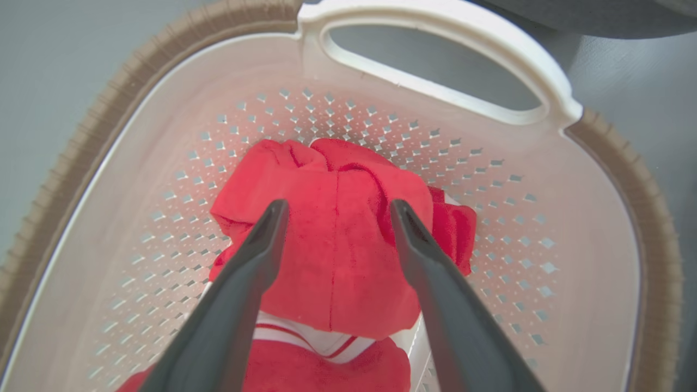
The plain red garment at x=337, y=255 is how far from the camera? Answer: 13.3 cm
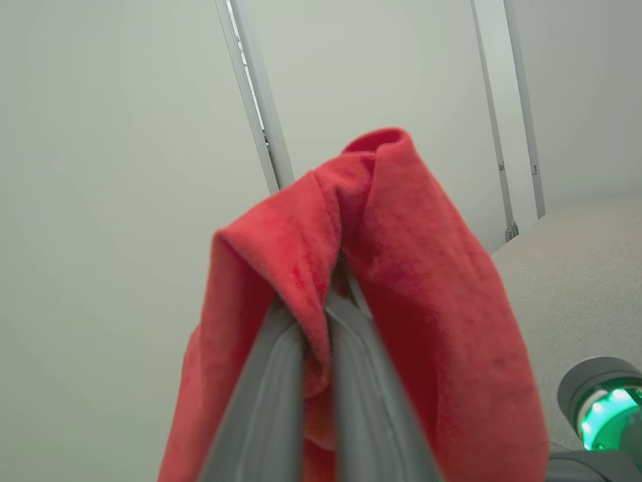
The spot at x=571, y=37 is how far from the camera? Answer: 96.5 cm
